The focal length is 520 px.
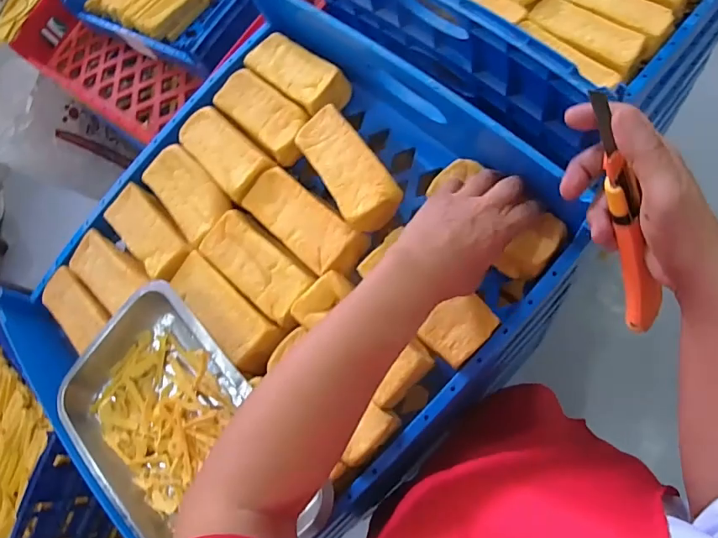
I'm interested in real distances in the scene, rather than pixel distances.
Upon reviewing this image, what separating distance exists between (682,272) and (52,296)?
67.1cm

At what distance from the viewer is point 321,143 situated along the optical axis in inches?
21.07

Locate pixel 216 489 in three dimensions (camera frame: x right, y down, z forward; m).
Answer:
(-0.089, 0.133, 0.285)

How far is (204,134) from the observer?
23.49 inches

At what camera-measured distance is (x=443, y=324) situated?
46.0cm

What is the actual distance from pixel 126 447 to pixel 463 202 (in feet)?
1.414

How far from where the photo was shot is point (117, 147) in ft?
4.532

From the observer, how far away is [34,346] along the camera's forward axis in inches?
20.94

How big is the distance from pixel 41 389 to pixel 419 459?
47.9 centimetres

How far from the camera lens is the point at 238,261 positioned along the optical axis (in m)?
0.540

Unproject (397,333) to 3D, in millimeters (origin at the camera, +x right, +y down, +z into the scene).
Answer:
(27, 46, 363)

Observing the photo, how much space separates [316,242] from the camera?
0.521 meters

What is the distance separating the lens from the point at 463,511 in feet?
1.144

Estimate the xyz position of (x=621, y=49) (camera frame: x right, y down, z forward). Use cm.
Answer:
(28.6, -24.6, 48.2)

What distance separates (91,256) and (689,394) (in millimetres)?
651

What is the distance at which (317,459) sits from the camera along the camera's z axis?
0.325 m

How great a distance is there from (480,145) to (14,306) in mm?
614
